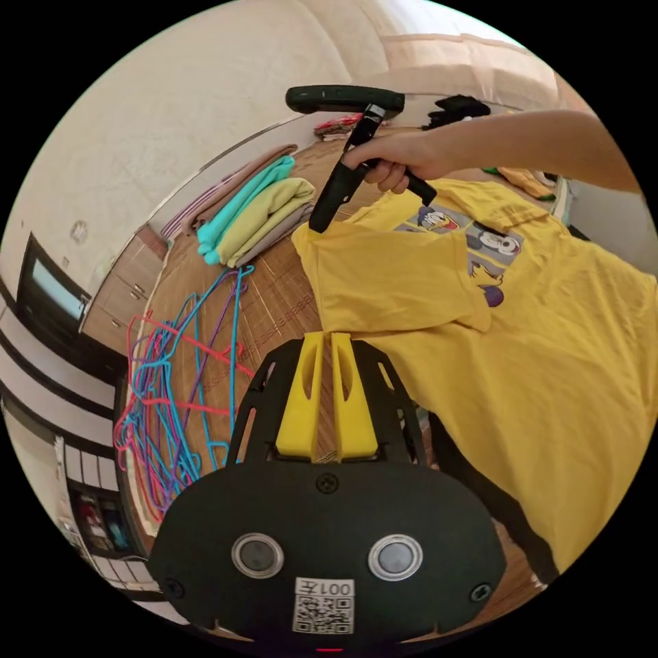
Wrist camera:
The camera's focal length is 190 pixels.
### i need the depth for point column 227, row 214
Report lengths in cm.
29 cm.

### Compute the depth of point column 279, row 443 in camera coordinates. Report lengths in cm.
6 cm.

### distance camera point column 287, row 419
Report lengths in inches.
3 in.

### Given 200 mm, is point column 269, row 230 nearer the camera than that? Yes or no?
No.

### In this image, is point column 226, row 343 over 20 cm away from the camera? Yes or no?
Yes.

